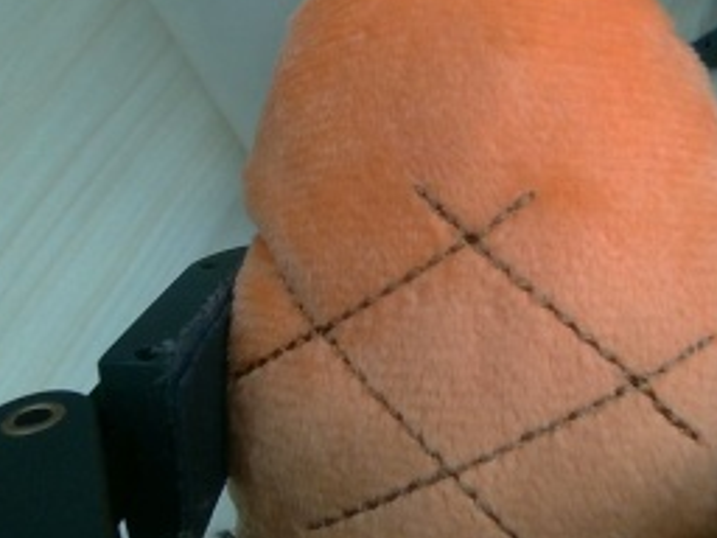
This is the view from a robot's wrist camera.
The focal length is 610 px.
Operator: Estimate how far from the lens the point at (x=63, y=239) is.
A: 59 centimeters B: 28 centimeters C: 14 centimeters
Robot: B
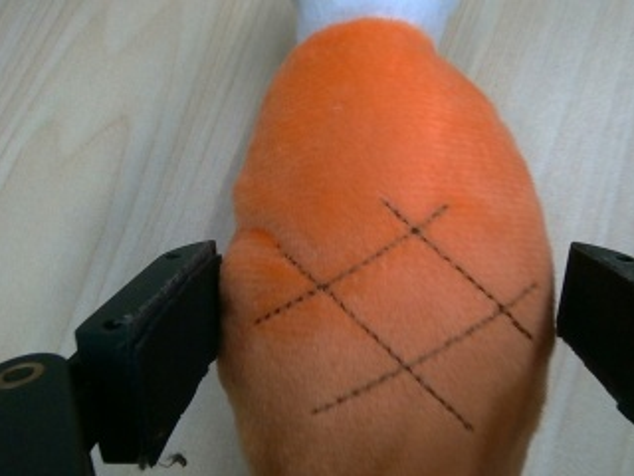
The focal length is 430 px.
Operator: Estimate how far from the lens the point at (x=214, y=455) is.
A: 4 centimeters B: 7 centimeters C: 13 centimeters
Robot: C
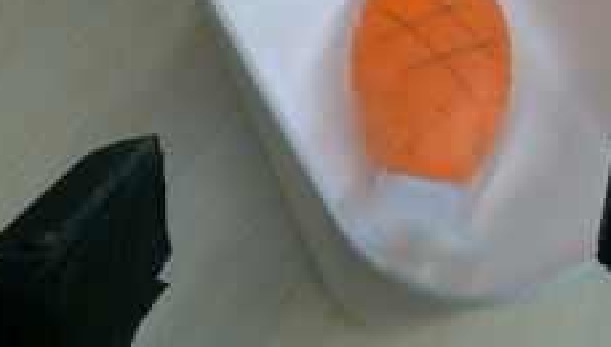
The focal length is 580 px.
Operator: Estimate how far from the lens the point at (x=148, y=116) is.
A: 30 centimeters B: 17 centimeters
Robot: A
